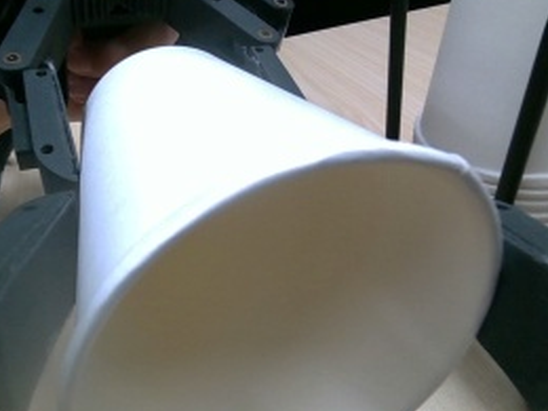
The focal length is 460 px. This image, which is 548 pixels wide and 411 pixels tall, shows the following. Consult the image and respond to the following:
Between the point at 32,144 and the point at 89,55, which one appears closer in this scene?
the point at 32,144

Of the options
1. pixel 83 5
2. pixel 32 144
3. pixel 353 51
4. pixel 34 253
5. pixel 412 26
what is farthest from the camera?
pixel 412 26

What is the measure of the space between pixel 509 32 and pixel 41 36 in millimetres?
149

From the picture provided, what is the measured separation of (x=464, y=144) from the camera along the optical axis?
0.182 meters

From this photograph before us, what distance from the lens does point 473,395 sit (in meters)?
0.169

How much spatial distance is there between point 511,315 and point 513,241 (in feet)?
0.038

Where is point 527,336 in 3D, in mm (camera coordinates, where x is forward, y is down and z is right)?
(73, 19, 37)

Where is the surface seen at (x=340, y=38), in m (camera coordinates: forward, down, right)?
(0.487, -0.176, 0.069)

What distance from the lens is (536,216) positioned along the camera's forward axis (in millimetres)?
184

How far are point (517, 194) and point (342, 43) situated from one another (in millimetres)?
338

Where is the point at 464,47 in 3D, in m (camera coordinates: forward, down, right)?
(0.172, -0.057, 0.068)

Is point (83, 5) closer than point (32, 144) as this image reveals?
No

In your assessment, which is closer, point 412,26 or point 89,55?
point 89,55

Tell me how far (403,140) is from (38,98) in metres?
0.259

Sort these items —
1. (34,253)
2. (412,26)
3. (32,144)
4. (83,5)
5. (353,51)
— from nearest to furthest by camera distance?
1. (34,253)
2. (32,144)
3. (83,5)
4. (353,51)
5. (412,26)

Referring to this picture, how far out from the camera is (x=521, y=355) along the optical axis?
0.244ft

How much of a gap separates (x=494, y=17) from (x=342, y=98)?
0.708 ft

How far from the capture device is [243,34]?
0.486 feet

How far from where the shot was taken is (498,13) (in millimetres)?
158

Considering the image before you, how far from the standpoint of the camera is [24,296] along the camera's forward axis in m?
0.060

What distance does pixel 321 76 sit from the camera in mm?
409

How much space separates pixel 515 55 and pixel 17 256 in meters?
0.162

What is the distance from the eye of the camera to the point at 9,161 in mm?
327
